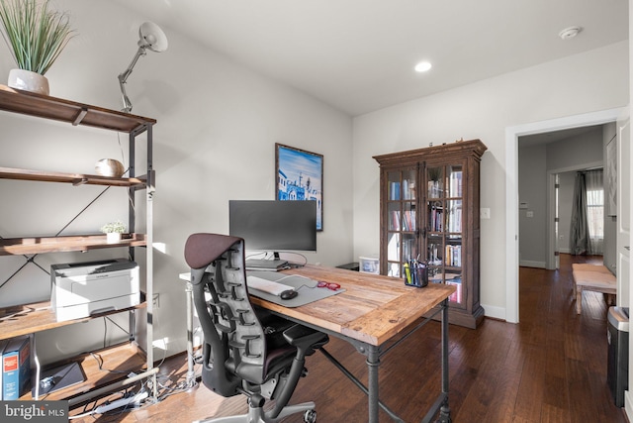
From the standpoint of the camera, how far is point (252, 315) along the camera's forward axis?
1.18 meters

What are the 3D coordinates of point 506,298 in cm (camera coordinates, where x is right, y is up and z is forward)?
(209, -95, 301)

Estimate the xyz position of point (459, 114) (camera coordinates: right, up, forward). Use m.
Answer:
(1.76, 1.19, 3.37)

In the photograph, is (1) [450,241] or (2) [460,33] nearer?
(2) [460,33]

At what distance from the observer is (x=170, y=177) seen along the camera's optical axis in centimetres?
228

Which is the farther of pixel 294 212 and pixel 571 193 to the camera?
pixel 571 193

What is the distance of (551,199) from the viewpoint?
5.98 meters

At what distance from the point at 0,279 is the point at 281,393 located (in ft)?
5.78

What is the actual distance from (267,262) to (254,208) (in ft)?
1.46

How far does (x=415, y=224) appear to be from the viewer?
3.26m

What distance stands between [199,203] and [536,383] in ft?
9.63

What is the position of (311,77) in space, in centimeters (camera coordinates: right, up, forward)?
(-6, 152, 312)

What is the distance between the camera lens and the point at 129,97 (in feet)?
6.75

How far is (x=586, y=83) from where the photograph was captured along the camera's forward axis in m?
2.64

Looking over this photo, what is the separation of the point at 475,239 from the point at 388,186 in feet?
3.77

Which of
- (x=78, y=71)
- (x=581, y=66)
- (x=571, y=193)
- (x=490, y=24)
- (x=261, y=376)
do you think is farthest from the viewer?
(x=571, y=193)

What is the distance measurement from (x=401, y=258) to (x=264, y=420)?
2408 mm

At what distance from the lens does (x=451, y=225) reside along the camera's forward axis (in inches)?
120

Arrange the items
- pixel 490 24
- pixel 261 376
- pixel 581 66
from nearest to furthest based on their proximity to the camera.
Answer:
1. pixel 261 376
2. pixel 490 24
3. pixel 581 66

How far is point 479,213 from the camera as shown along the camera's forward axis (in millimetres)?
3211

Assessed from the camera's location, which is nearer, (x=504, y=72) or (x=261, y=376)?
(x=261, y=376)

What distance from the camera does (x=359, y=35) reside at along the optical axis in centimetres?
237

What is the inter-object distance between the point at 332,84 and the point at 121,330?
316 centimetres
